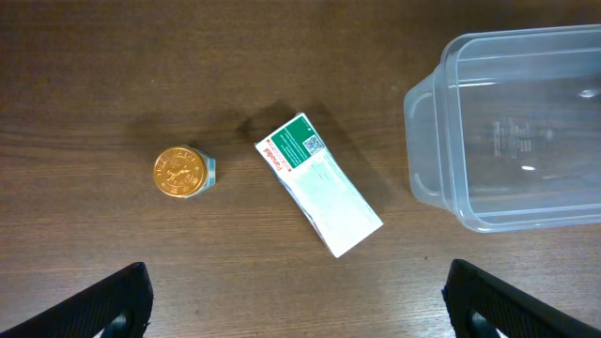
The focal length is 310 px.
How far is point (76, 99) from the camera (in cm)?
27.9
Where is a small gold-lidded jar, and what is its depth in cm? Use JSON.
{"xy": [184, 167], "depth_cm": 23.3}
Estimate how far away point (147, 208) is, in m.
0.282
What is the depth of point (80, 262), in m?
0.276
